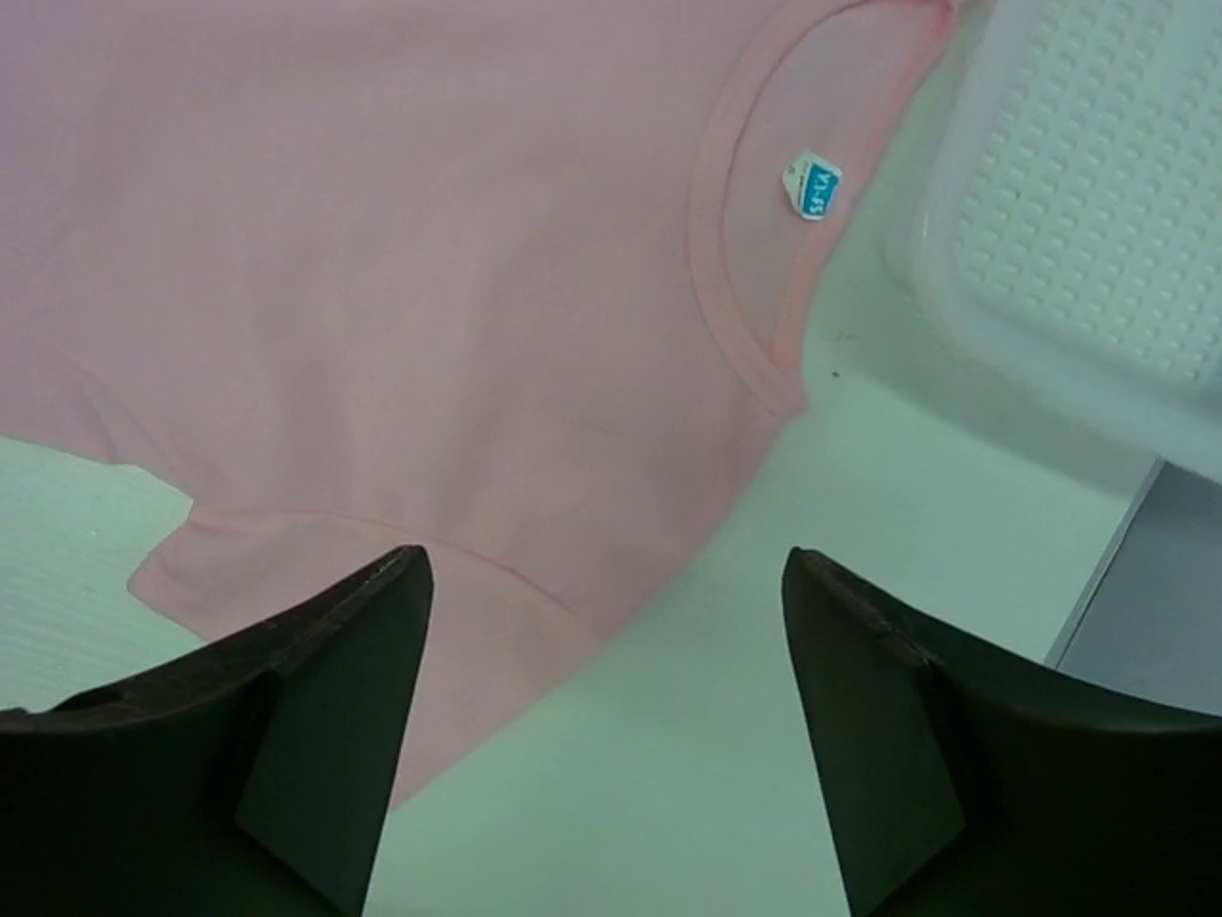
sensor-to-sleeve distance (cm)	31.0
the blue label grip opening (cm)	2.4
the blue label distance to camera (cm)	31.2
